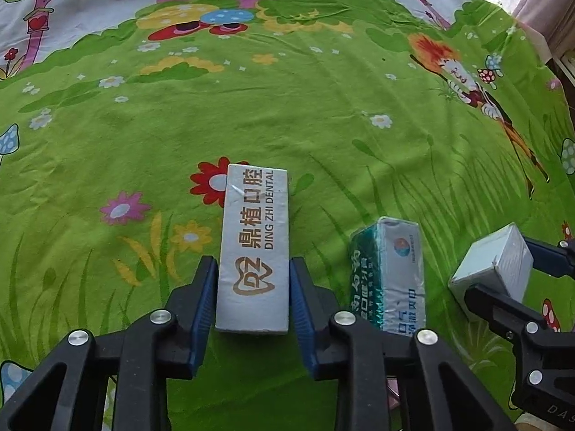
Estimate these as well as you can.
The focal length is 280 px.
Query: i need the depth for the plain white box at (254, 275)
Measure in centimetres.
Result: Approx. 11.2 centimetres
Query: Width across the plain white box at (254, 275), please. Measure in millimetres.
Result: Approx. 29 millimetres
